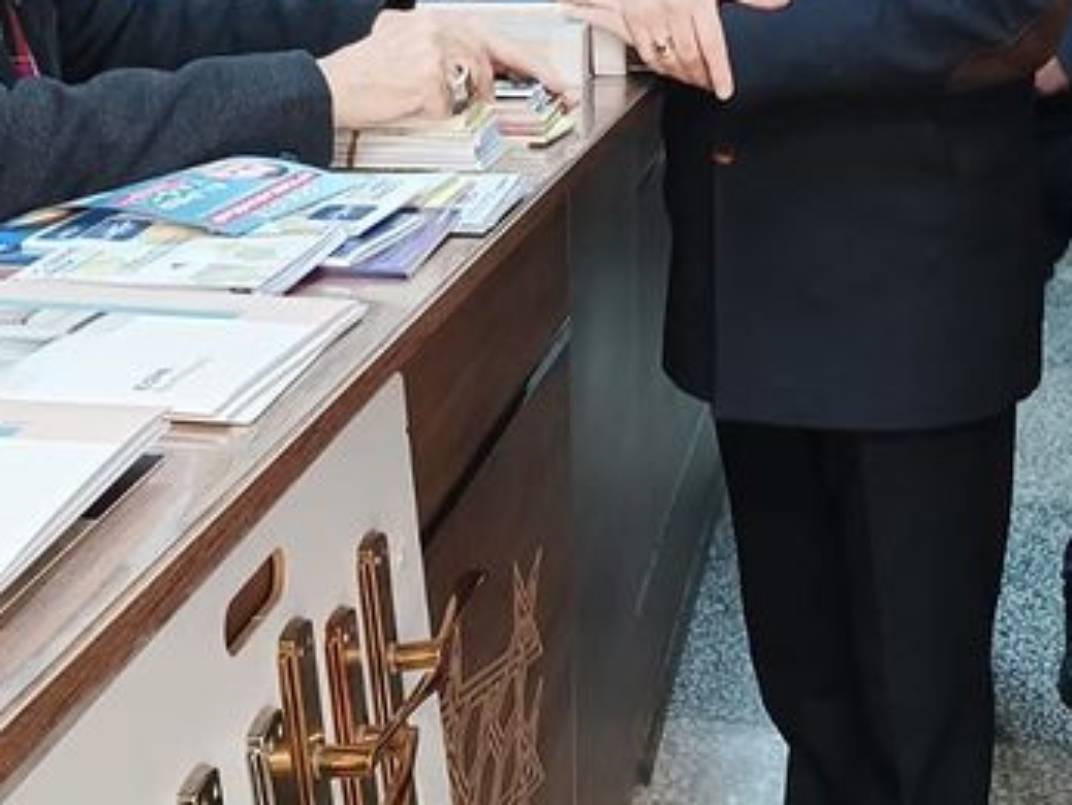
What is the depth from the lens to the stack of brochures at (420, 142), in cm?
183.0
